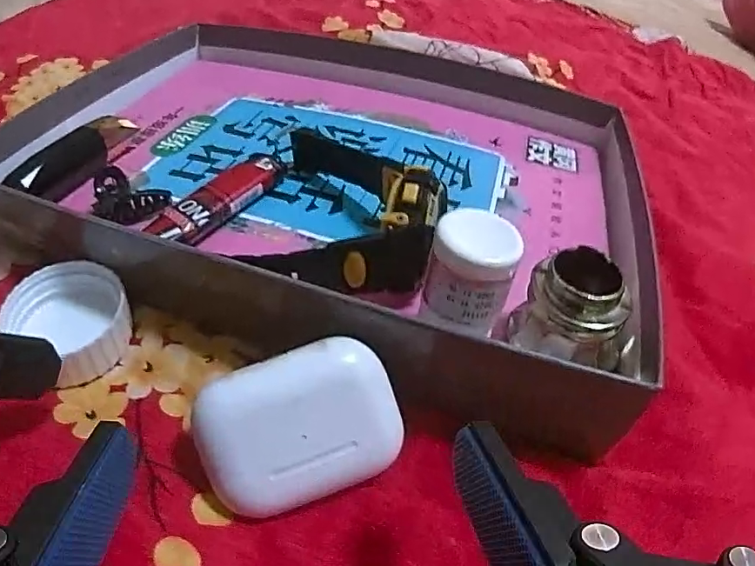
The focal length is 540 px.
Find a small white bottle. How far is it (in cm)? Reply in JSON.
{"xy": [475, 258], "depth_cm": 14.0}
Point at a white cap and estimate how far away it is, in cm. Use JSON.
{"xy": [74, 305], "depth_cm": 19.1}
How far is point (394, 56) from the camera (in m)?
0.320
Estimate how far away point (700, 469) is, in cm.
13.6
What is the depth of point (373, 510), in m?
0.144
